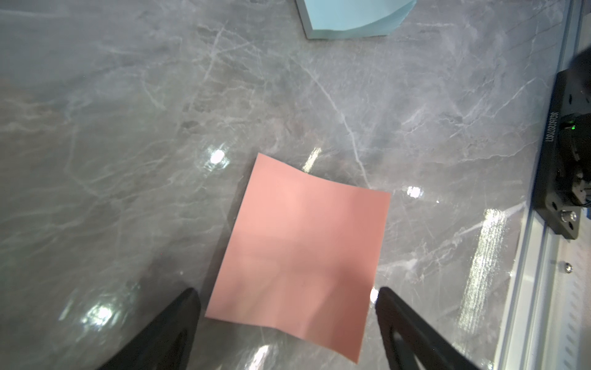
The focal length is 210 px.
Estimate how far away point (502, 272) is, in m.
0.18
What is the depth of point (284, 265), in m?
0.11
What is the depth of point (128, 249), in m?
0.09
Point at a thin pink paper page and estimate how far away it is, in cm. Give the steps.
Position in the image: (294, 283)
Opposite edges: (231, 234), (374, 278)
Apparent size = sqrt((374 - 231)**2 + (278 - 234)**2) = 150 px
Real size ~ 7.8 cm
Distance = focal length * real size / apparent size = 210 * 7.8 / 150 = 10.9 cm
